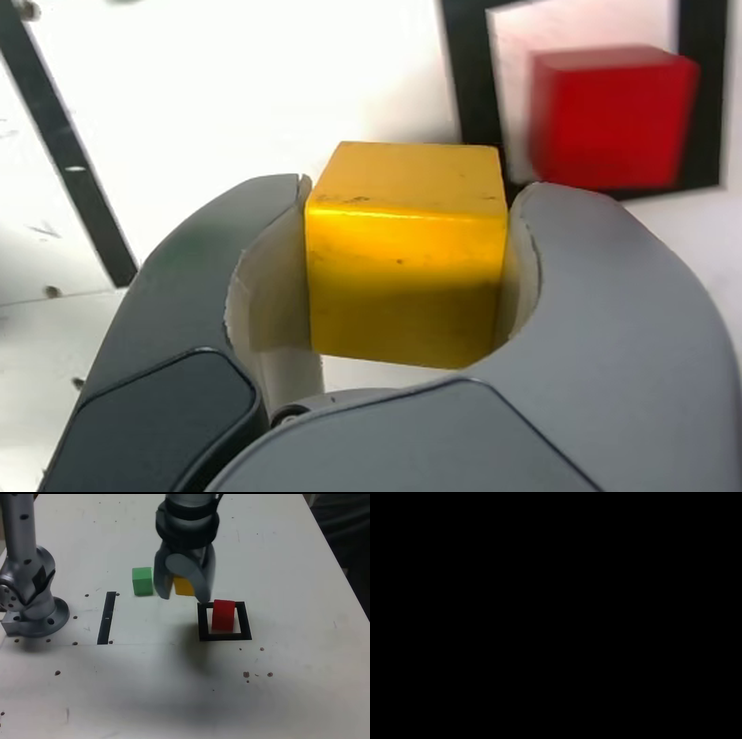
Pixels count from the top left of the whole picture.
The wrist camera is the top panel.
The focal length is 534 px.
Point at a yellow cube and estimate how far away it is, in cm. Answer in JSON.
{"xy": [409, 259], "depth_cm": 10.6}
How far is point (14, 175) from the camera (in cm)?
26.7
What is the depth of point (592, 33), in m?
0.195
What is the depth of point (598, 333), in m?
0.066
